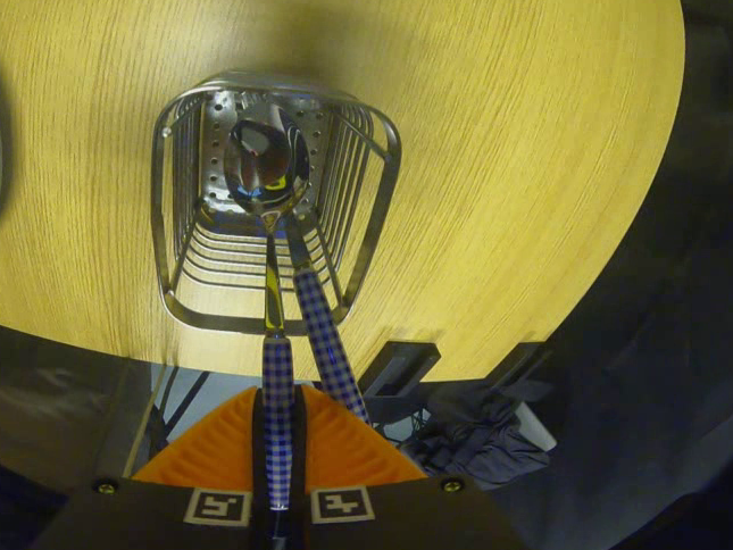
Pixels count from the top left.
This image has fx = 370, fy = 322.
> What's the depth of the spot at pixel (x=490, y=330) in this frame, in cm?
~36.4 centimetres
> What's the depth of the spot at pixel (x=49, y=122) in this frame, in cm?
~14.0 centimetres
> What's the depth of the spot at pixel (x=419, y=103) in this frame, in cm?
~19.5 centimetres
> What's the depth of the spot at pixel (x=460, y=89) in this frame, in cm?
~19.3 centimetres
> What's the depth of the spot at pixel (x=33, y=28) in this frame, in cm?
~9.7 centimetres
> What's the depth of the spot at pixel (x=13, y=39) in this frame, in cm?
~9.4 centimetres
